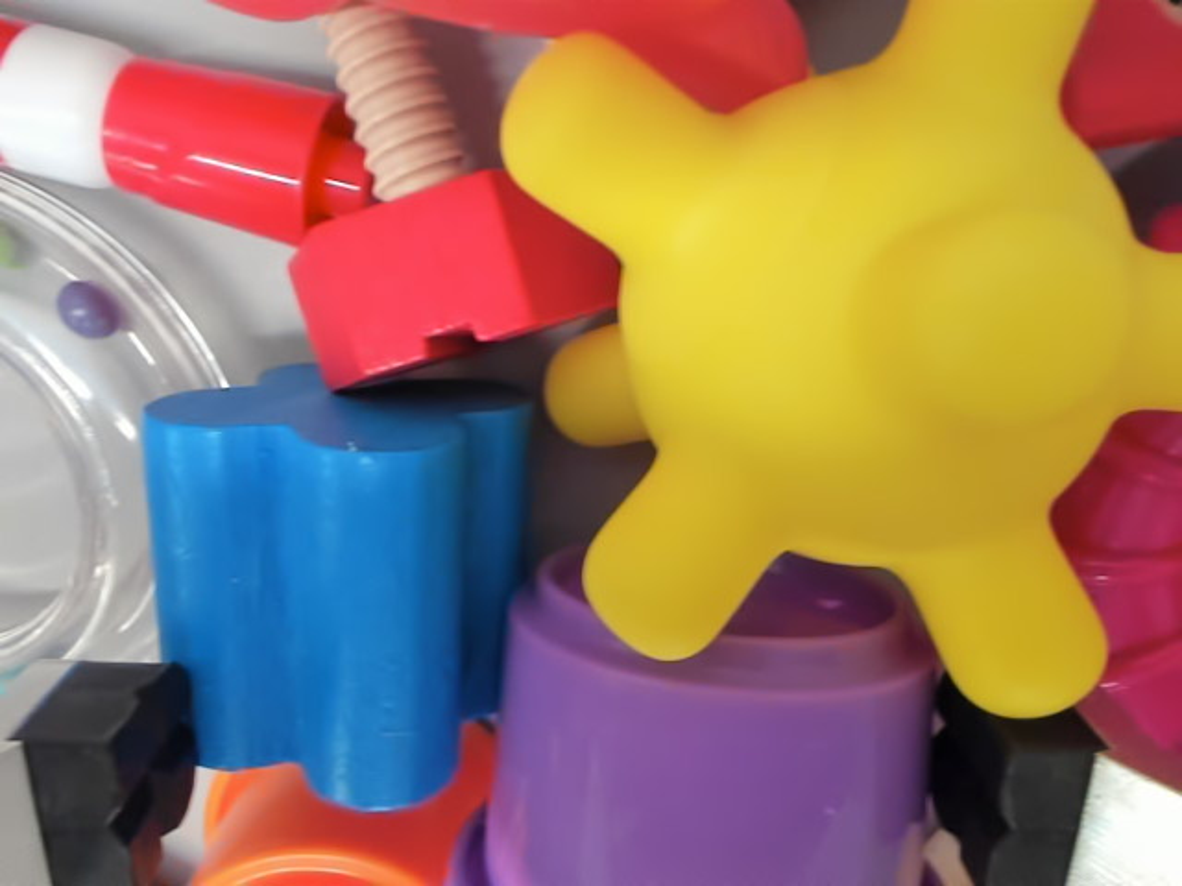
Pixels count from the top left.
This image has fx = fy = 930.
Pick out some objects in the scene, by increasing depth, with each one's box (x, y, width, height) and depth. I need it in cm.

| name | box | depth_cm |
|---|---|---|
| red toy bolt | [1064, 0, 118, 148] | 8.8 |
| purple plastic cup | [449, 550, 486, 336] | 9.0 |
| blue plastic block | [144, 365, 388, 445] | 9.3 |
| red toy bolt | [292, 4, 327, 385] | 9.6 |
| red and white tube | [0, 20, 371, 222] | 10.5 |
| orange plastic cup | [194, 725, 301, 161] | 13.6 |

